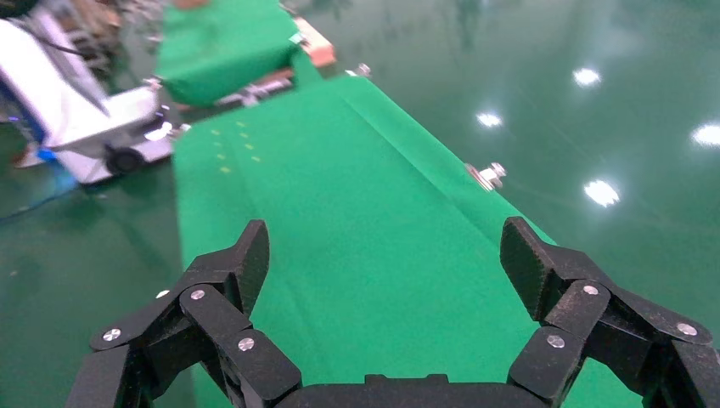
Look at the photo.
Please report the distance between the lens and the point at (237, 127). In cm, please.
around 100 cm
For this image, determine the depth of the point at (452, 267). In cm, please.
around 58 cm
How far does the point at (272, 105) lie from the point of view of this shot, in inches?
around 41 in
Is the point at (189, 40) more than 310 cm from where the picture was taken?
no
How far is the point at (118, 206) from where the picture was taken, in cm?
around 169 cm
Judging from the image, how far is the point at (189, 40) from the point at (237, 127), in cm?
around 89 cm
